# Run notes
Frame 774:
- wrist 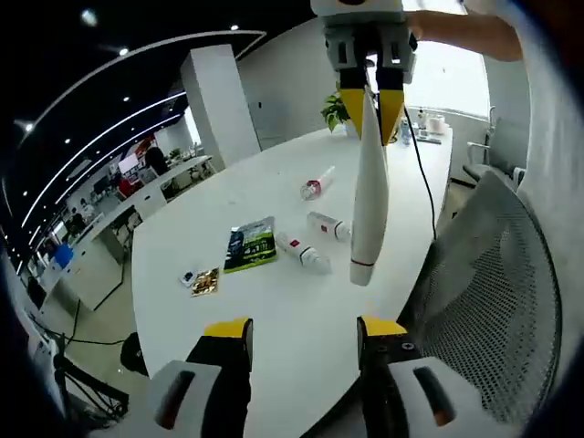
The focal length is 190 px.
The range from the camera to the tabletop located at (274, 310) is 11 in.
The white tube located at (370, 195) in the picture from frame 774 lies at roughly 5 in from the camera.
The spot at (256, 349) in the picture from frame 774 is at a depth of 9 in.
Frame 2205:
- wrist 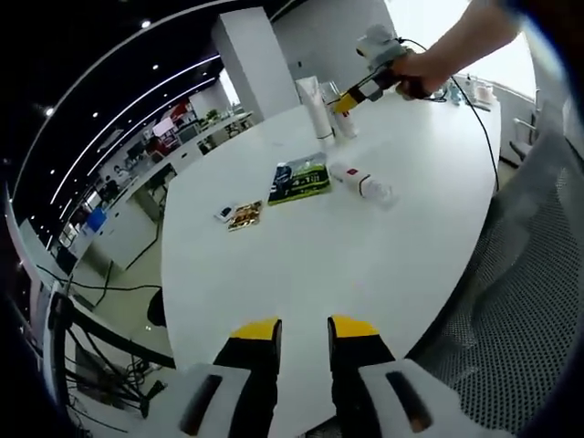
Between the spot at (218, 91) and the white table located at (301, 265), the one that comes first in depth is the white table located at (301, 265).
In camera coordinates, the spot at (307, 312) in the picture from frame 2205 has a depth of 7 in.
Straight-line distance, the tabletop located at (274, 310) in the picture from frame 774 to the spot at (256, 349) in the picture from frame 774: 3 in.
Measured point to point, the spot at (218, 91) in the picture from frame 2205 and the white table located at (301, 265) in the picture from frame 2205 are 268 in apart.
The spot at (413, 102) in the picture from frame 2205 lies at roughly 25 in from the camera.
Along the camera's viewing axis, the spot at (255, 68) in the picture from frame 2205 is 75 in out.
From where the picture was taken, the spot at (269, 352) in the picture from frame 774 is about 9 in away.
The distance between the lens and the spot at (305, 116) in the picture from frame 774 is 109 in.
